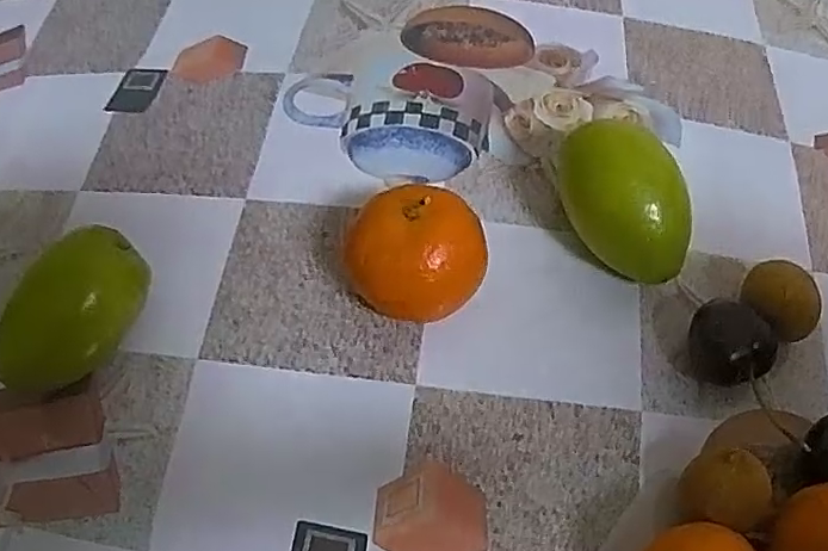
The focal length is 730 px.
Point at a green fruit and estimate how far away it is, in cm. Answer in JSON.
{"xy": [74, 303], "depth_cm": 18.7}
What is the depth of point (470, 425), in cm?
20.4
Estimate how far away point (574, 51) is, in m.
0.267
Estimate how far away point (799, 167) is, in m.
0.246
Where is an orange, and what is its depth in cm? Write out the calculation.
Location: (412, 245)
Opposite edges: (367, 302), (466, 202)
Size in pixels = √((466 - 367)² + (302 - 202)²) = 141 px
True size ≈ 3.9 cm
Distance from the camera = focal length × true size / size in pixels = 730 × 3.9 / 141 = 20.2 cm
